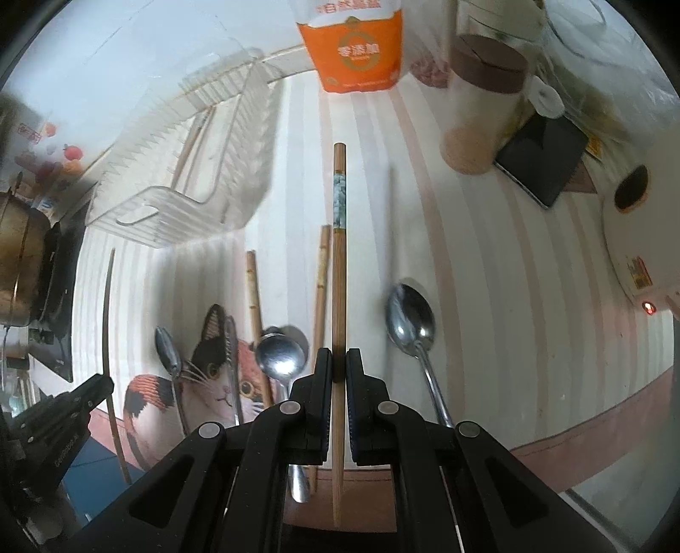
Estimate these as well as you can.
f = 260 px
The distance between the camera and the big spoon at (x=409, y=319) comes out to 18.6 cm.
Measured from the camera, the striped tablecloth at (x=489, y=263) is 18.9 cm away.
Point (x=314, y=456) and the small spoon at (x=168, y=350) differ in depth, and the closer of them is point (x=314, y=456).
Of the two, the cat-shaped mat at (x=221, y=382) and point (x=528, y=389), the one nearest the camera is point (x=528, y=389).
